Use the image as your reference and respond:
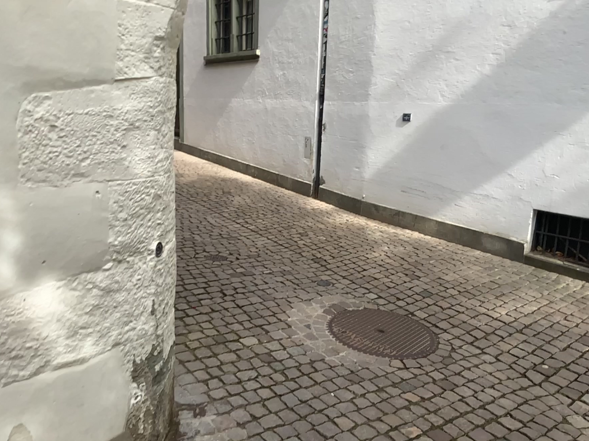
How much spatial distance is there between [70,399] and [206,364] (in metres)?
1.09

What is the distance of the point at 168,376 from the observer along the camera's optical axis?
2.16 meters

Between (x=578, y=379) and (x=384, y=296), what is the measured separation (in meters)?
1.41

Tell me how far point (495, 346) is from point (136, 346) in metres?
2.31

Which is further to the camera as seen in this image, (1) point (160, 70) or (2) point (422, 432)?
(2) point (422, 432)

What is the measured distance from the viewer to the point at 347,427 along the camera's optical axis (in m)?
2.42

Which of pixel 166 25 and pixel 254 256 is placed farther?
pixel 254 256

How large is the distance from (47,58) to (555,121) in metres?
4.18

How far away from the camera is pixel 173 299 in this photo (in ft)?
7.00

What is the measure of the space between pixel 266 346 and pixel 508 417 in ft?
4.33

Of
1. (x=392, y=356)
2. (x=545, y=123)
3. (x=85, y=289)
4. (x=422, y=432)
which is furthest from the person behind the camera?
(x=545, y=123)

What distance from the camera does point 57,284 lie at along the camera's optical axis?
1688 mm

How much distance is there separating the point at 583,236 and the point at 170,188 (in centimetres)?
374

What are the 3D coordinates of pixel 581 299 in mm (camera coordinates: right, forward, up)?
(2159, 4006, -594)

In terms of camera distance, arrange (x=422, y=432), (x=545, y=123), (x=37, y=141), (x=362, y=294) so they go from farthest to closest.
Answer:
(x=545, y=123) → (x=362, y=294) → (x=422, y=432) → (x=37, y=141)

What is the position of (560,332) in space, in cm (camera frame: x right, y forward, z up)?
(177, 354, -74)

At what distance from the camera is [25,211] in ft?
5.07

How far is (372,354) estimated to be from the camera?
3160 millimetres

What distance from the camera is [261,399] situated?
8.44ft

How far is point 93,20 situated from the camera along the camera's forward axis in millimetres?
1624

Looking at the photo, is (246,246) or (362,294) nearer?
(362,294)

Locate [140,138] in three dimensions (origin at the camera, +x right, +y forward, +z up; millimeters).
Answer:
(-532, 1854, 285)

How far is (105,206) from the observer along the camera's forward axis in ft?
5.81
